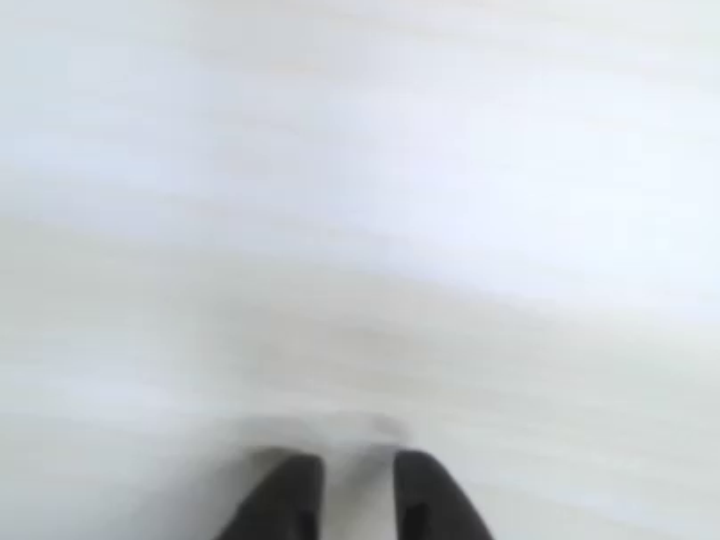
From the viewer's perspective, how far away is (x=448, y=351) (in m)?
0.127

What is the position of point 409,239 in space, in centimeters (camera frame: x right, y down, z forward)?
(1.0, -0.6, 12.6)

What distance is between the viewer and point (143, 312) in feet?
0.383

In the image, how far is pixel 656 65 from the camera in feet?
0.440

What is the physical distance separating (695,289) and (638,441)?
33 millimetres

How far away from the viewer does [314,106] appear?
0.123 m

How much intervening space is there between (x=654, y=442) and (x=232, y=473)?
0.085 metres

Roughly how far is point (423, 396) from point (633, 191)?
59mm

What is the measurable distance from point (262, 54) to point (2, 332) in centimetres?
7.5

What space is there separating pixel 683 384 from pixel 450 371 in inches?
1.87

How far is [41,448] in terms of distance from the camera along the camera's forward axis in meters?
0.114

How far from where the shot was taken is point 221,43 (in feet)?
0.395

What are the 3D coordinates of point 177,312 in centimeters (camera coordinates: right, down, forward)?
(-3.6, 0.8, 11.8)

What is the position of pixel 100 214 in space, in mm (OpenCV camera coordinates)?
(-51, -11, 116)

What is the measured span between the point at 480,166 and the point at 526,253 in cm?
2.0

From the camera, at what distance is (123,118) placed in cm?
11.7

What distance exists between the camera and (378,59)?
12.5cm

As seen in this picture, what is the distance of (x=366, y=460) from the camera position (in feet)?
0.412
